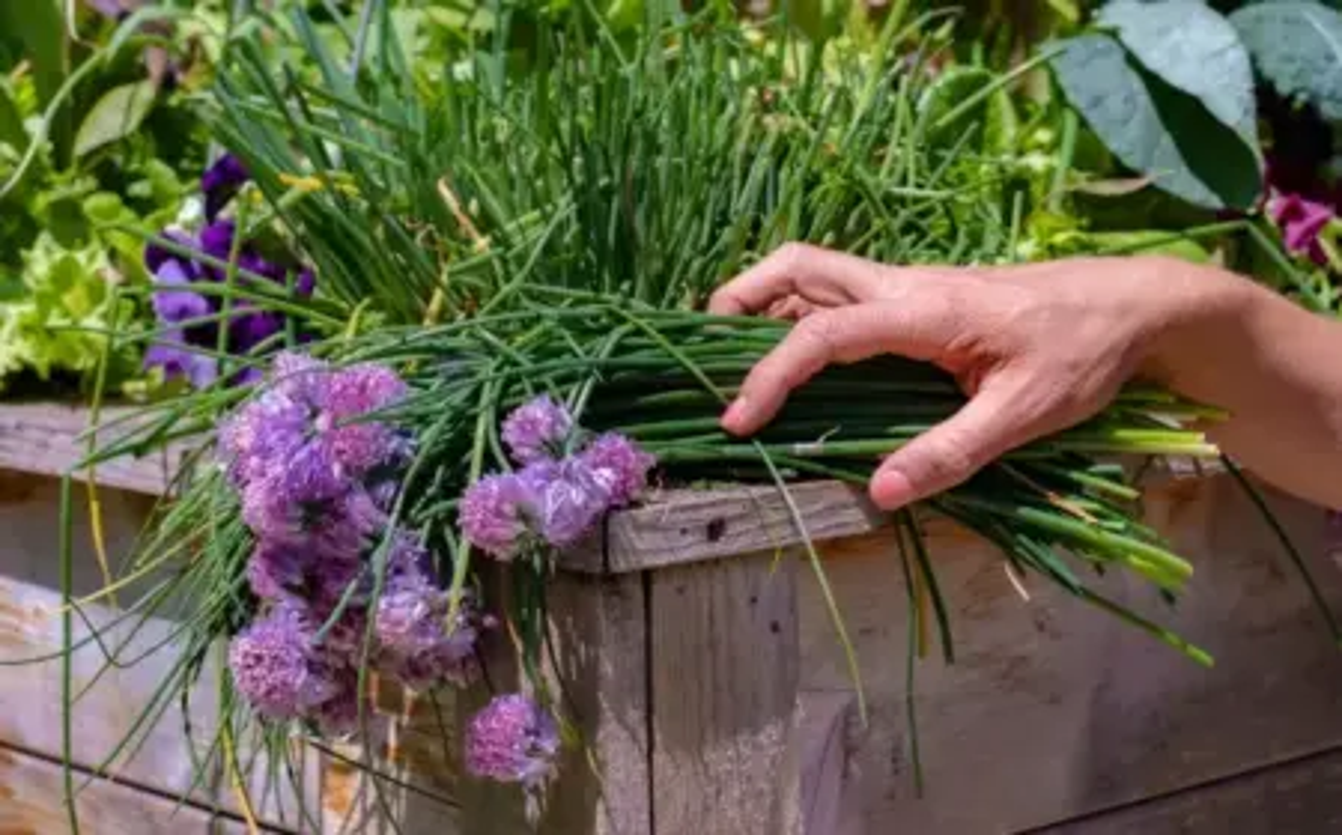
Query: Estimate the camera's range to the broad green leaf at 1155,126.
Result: 1.086 meters.
